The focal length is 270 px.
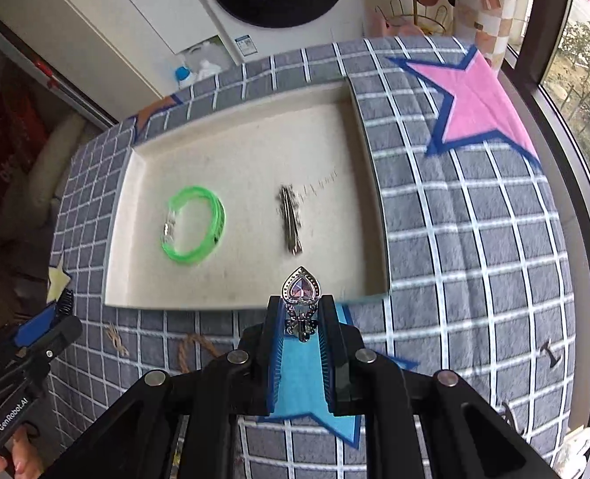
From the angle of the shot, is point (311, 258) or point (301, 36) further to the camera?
point (301, 36)

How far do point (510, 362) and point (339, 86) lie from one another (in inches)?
11.98

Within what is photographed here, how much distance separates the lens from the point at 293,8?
2.513 ft

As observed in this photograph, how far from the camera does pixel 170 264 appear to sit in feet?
0.880

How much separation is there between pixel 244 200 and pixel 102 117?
109.3 cm

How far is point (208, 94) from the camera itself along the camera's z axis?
0.336 m

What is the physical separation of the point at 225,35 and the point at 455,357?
1.300m

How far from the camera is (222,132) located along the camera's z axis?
0.301 m

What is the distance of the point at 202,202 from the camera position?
0.275m

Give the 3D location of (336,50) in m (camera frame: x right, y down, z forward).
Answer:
(0.053, -0.247, 0.291)

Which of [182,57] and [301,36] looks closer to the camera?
[301,36]

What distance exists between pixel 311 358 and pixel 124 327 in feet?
0.755

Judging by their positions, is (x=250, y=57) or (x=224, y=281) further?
(x=250, y=57)

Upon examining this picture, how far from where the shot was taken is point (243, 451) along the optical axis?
194 millimetres

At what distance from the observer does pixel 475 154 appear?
209mm

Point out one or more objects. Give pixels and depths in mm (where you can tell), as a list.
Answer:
- cream tray (138,262): 287 mm
- green bracelet (193,225)
- tablecloth (460,244): 193 mm
- dark metal hair clip (291,220): 234 mm
- pink heart stone (301,291): 123 mm

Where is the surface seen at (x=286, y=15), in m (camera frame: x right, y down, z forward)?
(-0.036, -0.880, 0.798)

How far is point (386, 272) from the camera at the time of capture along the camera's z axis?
0.588 feet
